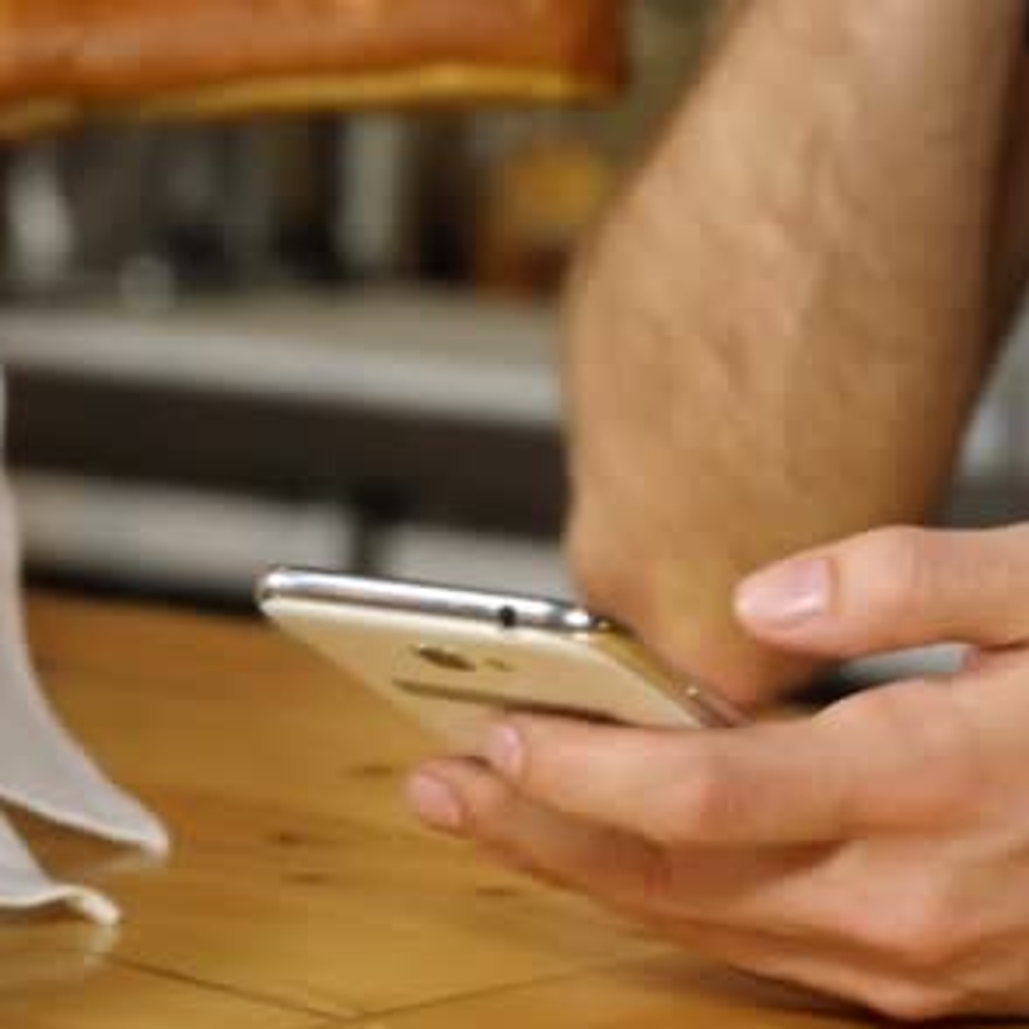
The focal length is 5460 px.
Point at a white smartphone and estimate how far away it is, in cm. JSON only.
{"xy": [481, 656], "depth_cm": 85.9}
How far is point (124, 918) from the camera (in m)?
0.959
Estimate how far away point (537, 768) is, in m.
0.876
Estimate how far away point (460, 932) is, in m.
0.957
